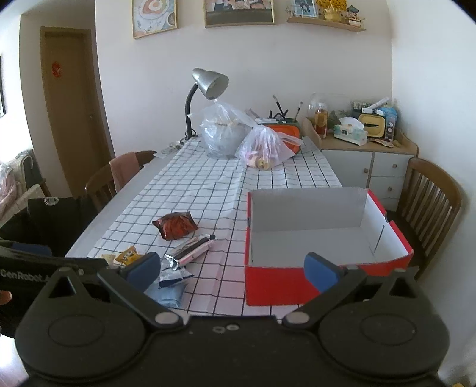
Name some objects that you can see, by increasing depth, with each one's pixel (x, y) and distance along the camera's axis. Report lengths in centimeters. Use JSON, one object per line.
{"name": "silver snack package", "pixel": [178, 258], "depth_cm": 41.2}
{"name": "red cardboard box", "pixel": [345, 226], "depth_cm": 48.5}
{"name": "red snack bag", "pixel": [173, 226], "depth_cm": 49.0}
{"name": "clear plastic bag", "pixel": [264, 148], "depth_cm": 77.2}
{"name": "silver desk lamp", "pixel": [211, 84], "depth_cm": 85.8}
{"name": "clear plastic bag", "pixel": [223, 127], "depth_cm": 87.2}
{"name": "wooden chair", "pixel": [101, 188], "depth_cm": 89.3}
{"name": "tissue box", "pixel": [347, 133], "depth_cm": 96.0}
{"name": "white drawer cabinet", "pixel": [352, 168], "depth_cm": 96.0}
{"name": "plastic bottle", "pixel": [321, 113], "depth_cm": 96.2}

